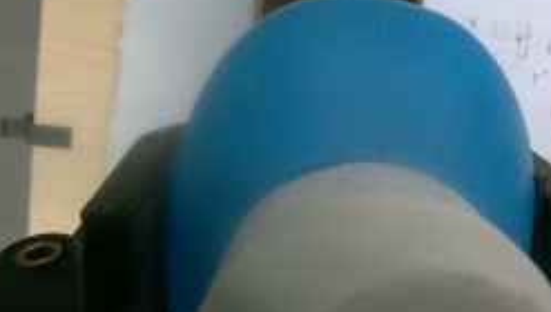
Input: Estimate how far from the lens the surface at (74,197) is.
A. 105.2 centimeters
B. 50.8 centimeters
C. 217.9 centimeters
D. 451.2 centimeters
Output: B
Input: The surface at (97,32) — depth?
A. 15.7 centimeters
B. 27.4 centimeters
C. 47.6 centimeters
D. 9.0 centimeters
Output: C
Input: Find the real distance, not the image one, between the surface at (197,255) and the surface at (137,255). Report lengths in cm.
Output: 0.9 centimeters
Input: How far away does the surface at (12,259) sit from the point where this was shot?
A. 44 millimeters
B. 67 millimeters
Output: B
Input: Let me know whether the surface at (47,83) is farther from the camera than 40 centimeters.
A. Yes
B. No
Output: A
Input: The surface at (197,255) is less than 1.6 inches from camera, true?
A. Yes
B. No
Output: B
